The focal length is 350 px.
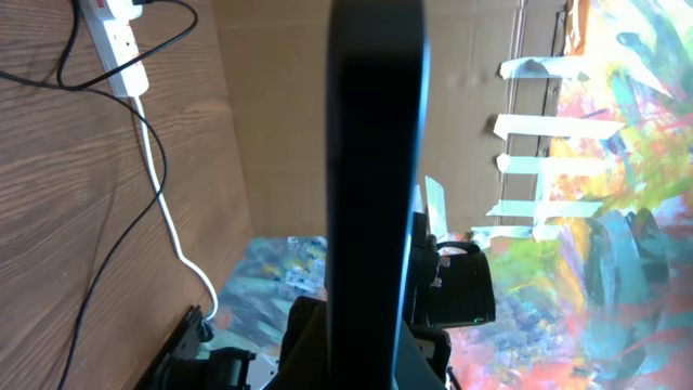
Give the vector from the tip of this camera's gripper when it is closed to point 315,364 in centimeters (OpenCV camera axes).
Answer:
(-0.5, -0.3, -3.2)

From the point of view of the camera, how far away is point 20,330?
36.5 centimetres

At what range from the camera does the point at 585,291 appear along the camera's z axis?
113.5cm

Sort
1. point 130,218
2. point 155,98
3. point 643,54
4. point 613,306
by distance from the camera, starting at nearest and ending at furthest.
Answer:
point 130,218 → point 155,98 → point 643,54 → point 613,306

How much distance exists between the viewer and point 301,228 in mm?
1081

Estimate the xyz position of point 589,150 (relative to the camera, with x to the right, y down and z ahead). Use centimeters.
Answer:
(66.8, -12.6, 96.2)

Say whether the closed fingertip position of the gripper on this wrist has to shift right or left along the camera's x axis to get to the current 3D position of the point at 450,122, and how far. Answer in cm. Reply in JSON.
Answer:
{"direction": "right", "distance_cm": 28.0}

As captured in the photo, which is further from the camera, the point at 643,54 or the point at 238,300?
the point at 238,300

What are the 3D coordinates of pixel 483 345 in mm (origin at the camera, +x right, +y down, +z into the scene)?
(483, 530, 1242)

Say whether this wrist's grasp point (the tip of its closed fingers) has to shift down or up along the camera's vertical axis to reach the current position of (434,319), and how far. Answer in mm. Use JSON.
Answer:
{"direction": "down", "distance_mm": 62}

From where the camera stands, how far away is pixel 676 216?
3.356 feet

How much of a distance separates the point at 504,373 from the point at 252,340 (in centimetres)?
92.7

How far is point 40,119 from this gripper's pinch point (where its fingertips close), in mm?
475

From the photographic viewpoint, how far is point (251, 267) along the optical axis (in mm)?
1154

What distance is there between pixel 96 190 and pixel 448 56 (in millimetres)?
805

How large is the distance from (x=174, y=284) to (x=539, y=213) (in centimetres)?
97.8

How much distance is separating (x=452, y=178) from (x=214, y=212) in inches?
25.35

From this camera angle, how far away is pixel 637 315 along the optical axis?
45.55 inches

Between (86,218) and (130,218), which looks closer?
(86,218)

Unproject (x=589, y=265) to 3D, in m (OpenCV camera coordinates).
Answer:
(0.763, 0.221, 1.098)

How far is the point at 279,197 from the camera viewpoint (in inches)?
41.05

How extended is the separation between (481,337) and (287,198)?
0.832 meters

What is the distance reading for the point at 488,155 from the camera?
3.208 feet

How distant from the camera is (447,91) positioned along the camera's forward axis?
0.919 m

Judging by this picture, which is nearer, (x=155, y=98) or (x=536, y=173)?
(x=155, y=98)

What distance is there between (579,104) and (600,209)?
1.081 feet

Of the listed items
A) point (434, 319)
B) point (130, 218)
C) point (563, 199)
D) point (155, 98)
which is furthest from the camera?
point (563, 199)
